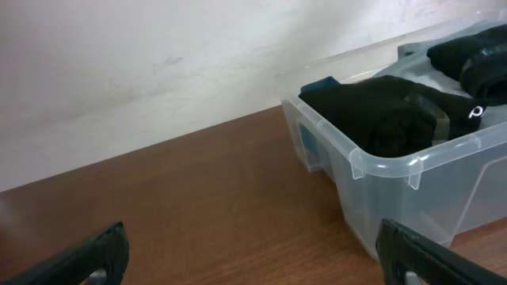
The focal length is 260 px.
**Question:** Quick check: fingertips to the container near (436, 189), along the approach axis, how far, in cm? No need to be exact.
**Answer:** About 9 centimeters, forward only.

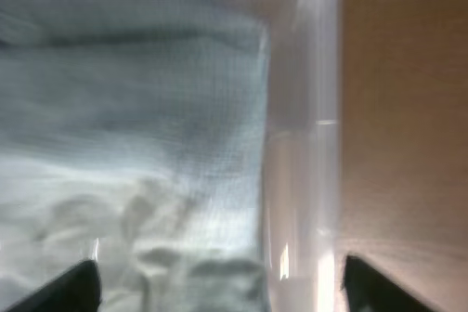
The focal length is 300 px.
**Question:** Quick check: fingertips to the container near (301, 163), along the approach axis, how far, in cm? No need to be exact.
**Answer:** About 17 centimeters, forward only.

